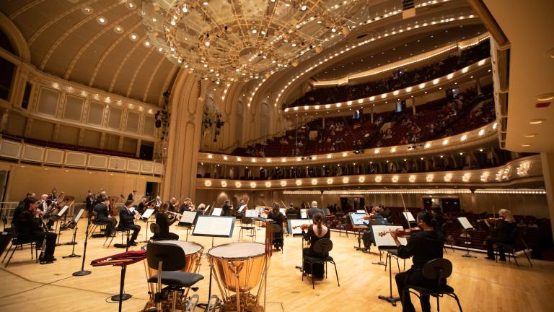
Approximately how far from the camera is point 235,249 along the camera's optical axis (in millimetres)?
3641

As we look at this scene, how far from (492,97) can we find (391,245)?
17.7m

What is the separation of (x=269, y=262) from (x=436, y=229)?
2.35 m

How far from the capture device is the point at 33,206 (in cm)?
557

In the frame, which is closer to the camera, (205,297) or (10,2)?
(205,297)

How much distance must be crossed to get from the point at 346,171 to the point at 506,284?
690 inches

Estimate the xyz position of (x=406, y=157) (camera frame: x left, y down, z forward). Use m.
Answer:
(-9.19, 0.08, 18.47)

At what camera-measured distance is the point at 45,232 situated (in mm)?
5676

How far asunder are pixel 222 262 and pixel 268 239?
688mm

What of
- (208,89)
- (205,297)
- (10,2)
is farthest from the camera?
(208,89)

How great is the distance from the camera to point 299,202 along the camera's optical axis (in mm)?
24172

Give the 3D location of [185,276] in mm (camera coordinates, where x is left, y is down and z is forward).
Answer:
(1044, 1372, 2955)

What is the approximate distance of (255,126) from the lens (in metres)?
27.1

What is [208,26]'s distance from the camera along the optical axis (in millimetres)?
6887

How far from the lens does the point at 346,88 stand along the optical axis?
29672 millimetres

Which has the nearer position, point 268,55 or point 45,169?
point 268,55

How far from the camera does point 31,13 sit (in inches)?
517

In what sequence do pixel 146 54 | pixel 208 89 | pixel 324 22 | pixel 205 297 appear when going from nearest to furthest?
pixel 205 297
pixel 324 22
pixel 146 54
pixel 208 89

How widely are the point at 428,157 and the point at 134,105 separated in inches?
855

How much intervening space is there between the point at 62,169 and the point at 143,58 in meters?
8.47

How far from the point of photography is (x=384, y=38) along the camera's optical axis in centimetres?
2372

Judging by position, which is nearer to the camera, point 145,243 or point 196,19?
point 196,19

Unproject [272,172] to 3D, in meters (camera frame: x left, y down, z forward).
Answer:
(0.44, 1.60, 24.56)
